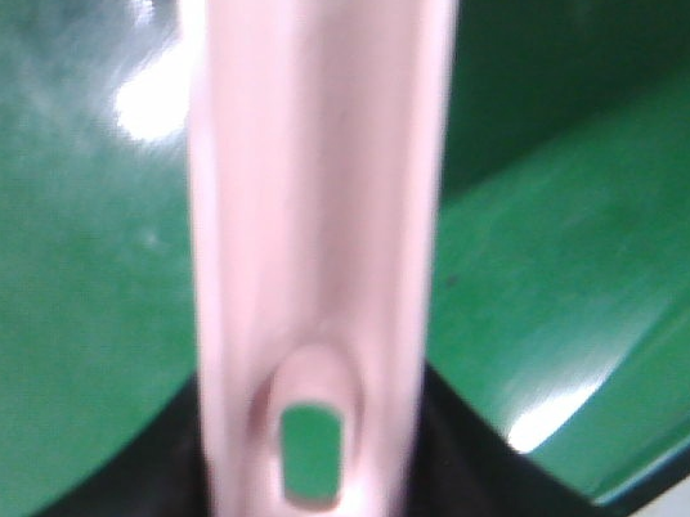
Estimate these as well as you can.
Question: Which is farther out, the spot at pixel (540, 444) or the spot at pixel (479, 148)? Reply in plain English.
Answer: The spot at pixel (540, 444) lies farther out.

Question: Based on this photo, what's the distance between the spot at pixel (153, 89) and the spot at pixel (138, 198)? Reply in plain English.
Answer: The distance is about 0.032 m.

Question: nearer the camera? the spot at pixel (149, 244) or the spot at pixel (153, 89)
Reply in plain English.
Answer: That's the spot at pixel (153, 89).

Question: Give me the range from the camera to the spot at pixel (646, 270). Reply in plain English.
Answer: Somewhere near 0.174 m.

